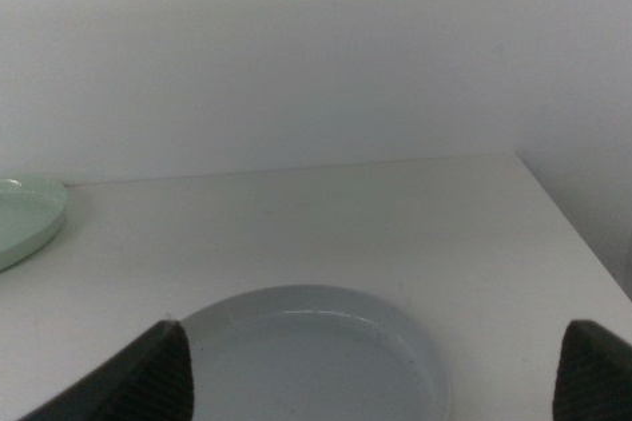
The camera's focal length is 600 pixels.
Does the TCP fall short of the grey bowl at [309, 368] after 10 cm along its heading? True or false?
true
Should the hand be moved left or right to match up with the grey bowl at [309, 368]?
Confirmed: left.
